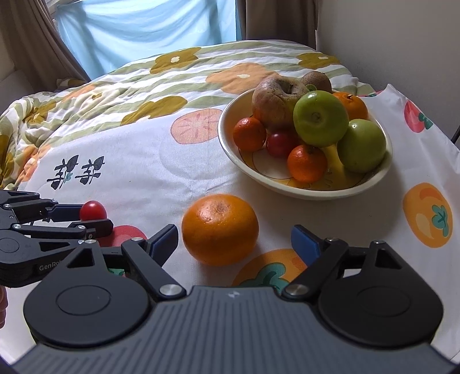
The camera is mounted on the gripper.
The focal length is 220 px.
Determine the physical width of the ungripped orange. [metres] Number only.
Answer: 0.055
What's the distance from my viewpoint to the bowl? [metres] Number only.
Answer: 0.199
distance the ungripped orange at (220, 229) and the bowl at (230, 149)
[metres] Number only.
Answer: 0.086
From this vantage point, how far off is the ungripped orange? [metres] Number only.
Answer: 0.136
